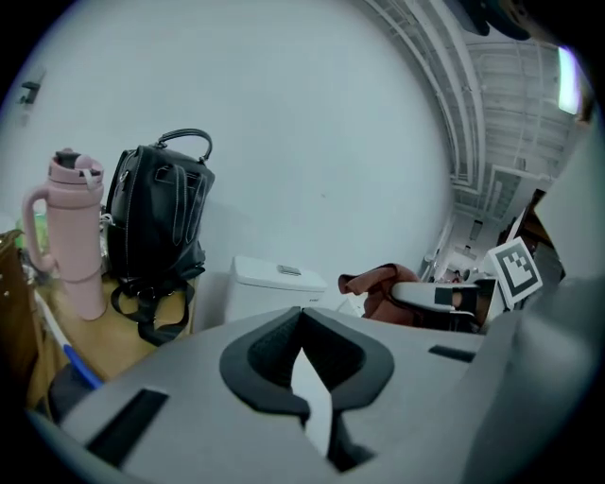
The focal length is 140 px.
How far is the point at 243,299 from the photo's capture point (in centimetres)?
38.5

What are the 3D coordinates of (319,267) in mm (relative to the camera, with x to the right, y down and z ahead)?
(102, 154, 774)

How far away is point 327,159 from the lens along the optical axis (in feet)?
1.876

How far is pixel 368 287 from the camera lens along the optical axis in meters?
0.177

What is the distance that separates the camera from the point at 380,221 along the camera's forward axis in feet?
2.916

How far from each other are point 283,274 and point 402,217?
108.8cm

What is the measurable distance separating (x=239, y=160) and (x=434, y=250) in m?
2.912

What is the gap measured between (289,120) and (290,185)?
0.840 feet

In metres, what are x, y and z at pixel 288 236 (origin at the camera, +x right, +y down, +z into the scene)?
(-0.055, -0.015, 0.621)

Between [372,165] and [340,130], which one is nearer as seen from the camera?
[340,130]

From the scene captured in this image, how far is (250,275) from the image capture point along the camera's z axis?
0.375 metres

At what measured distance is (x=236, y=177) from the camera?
448mm

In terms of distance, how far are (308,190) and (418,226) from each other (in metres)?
1.375

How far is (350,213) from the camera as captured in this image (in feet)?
2.409

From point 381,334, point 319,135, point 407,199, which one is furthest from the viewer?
point 407,199

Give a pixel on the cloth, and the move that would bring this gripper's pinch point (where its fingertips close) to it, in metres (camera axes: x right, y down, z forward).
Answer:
(378, 284), offset (0.098, 0.007, 0.067)

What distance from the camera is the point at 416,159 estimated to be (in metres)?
0.888
